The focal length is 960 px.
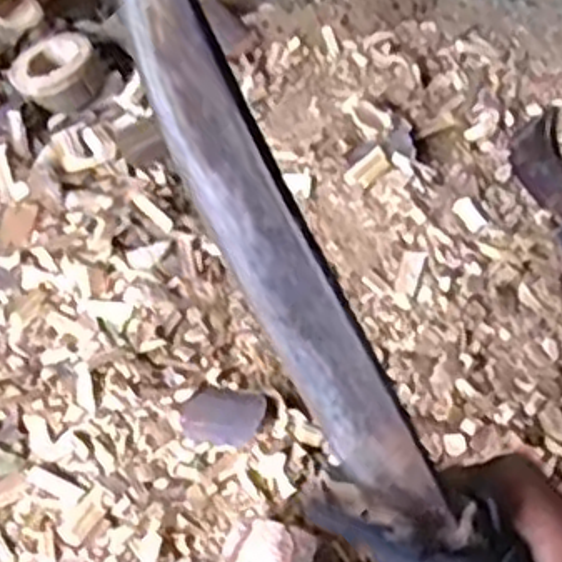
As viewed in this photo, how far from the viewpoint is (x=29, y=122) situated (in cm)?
83.9

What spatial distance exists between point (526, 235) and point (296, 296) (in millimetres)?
614

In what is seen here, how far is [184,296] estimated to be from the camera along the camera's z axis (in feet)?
2.506

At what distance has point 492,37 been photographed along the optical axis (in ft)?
3.059

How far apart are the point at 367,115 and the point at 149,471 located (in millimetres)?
368

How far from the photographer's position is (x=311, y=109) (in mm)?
877

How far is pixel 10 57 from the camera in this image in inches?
35.17

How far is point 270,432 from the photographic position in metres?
0.687

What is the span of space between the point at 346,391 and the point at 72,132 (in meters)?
0.635

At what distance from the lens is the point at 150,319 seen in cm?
74.9

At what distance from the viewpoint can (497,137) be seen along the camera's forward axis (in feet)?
2.815

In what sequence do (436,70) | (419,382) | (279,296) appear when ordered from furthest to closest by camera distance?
(436,70)
(419,382)
(279,296)

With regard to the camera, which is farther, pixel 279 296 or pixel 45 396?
pixel 45 396

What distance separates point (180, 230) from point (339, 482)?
25.7 centimetres

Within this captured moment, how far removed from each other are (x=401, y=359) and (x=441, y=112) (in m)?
0.257

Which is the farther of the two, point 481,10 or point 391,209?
point 481,10

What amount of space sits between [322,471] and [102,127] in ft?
1.173

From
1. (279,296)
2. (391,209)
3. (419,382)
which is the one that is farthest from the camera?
(391,209)

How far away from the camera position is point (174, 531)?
0.661 meters

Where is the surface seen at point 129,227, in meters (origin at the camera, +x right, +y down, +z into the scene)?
(-0.124, -0.043, 0.789)

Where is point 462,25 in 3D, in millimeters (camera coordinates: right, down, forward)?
(175, -245, 940)

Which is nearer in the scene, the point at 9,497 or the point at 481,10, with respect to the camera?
the point at 9,497

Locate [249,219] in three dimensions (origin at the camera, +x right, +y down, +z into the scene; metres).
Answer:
(-0.007, -0.014, 0.216)
